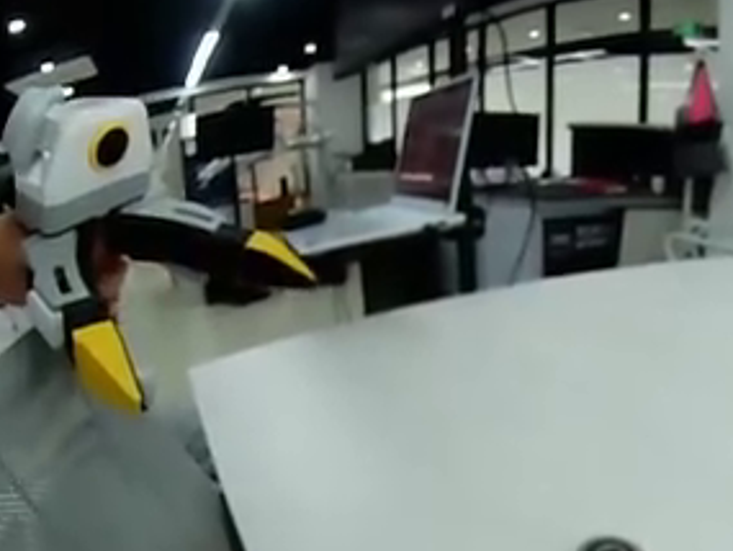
(1) distance camera the spot at pixel column 91, row 258
Solution: approx. 1.0 ft
(2) Looking at this photo, is the spot at pixel column 407, row 462 or the spot at pixel column 685, row 65 farther from where the picture was taken?
Solution: the spot at pixel column 685, row 65
(3) Work out how far the spot at pixel column 289, row 11 is from the camera's viewpoint.
Solution: approx. 14.1 ft
(4) distance the spot at pixel column 181, row 348 and the spot at pixel column 703, row 207
Solution: approx. 9.0 ft
(5) distance from the spot at pixel column 289, row 11 to the spot at pixel column 96, row 145?
Solution: approx. 15.3 ft
(6) What's the camera's distance to the spot at pixel column 703, row 207?
Solution: approx. 7.3 ft
(7) If I'm looking through this camera, how far away is the spot at pixel column 181, row 348?
Solution: approx. 9.5 ft
